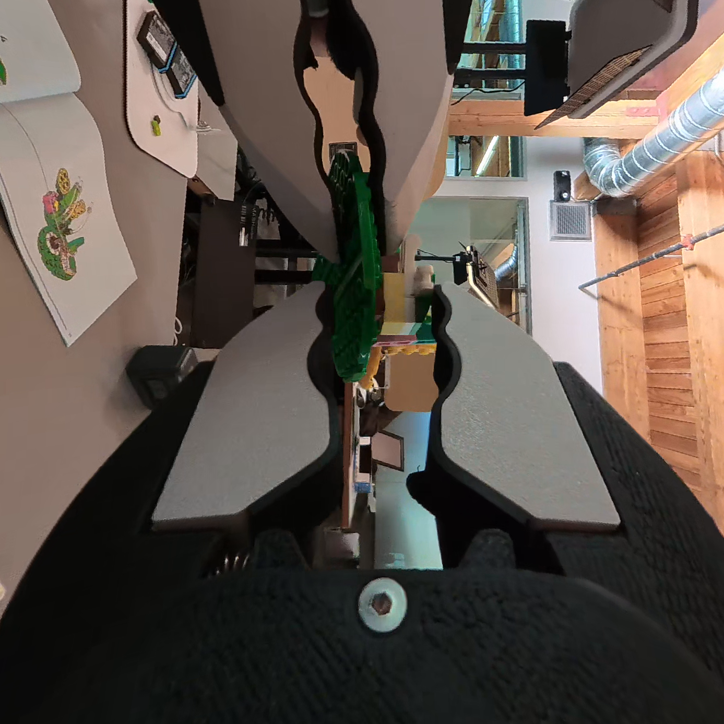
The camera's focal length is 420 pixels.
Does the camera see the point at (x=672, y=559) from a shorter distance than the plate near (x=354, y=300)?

Yes

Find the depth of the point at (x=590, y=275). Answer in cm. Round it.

Approximately 390 cm

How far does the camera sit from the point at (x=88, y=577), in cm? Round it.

Approximately 6 cm

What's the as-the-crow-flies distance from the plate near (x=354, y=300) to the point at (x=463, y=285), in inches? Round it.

Approximately 69 in

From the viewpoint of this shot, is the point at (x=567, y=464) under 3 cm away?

No

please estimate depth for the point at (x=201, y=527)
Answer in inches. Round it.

Approximately 3 in

